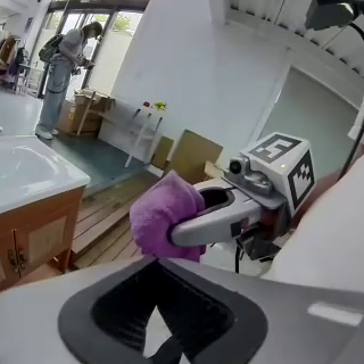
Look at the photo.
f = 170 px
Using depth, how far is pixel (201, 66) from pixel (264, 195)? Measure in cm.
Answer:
271.4
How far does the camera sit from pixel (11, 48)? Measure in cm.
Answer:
234.2
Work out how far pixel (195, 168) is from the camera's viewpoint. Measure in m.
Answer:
2.608
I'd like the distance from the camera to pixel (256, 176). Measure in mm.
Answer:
202
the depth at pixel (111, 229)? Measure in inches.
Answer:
51.1
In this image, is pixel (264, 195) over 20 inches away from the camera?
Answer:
No.
